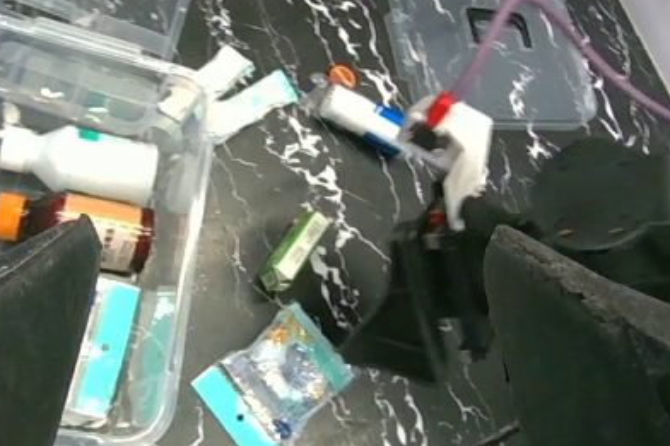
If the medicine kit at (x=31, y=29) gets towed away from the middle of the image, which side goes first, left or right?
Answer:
left
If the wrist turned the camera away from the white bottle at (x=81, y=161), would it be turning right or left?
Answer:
right
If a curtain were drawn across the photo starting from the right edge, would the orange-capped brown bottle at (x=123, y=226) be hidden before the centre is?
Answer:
no
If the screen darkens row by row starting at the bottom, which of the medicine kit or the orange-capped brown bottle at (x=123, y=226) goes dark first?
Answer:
the orange-capped brown bottle
